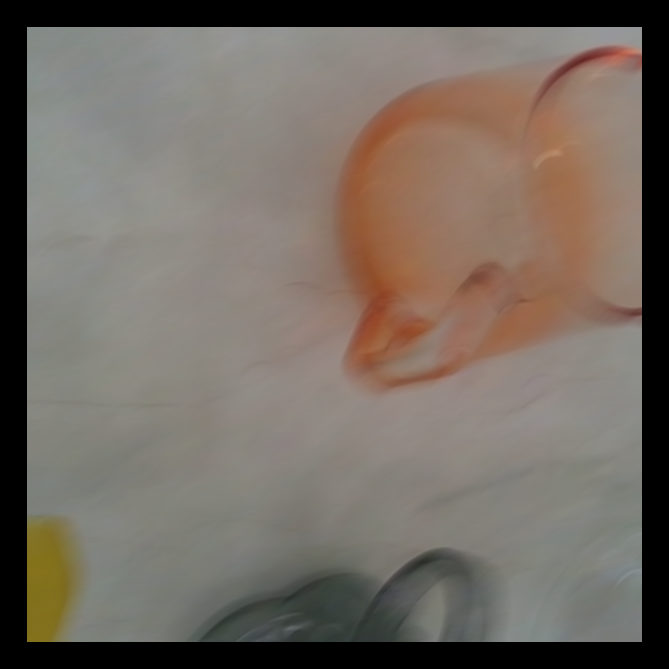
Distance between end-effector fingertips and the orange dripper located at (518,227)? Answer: 9.7 cm.
